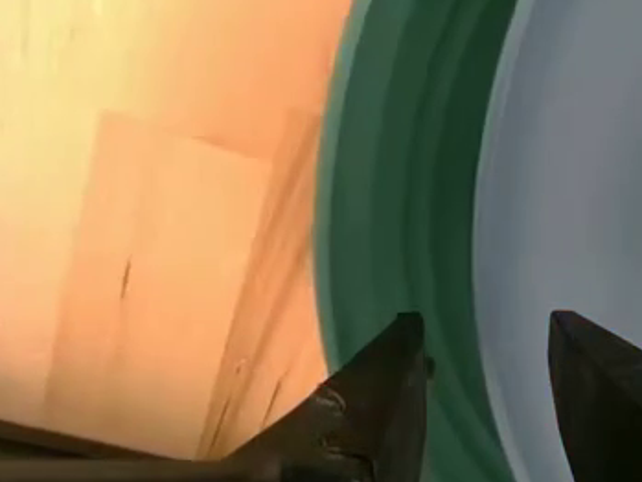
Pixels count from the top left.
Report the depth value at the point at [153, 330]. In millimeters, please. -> 174 millimeters, roughly.
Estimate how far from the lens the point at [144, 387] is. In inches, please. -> Depth: 7.0 inches.
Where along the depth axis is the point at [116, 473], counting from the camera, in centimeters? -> Its depth is about 3.8 centimeters.
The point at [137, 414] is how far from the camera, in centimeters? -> It's 18.2 centimeters away.
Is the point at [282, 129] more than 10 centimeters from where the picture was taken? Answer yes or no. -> Yes.
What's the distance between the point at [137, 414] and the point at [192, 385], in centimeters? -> It comes to 1.9 centimeters.
